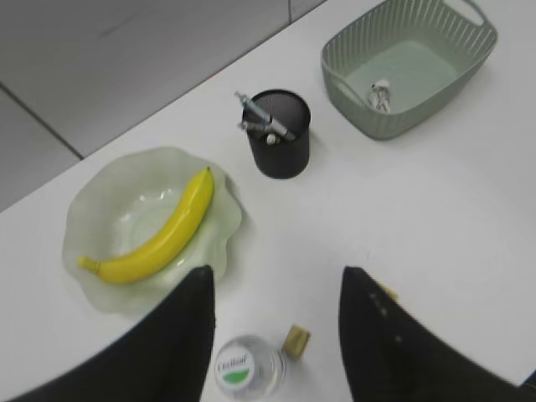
Operator: would the eraser be more than 1 cm across
Robot: yes
Operator: Depth comparison between the eraser and the waste paper: which is farther?
Robot: the waste paper
Operator: depth of the bottle
Report lengths in centimetres. A rough figure will do.
Robot: around 31 cm
Operator: Tell me how long the eraser is, end to end. Report lengths in centimetres. A rough figure will do.
Robot: around 3 cm
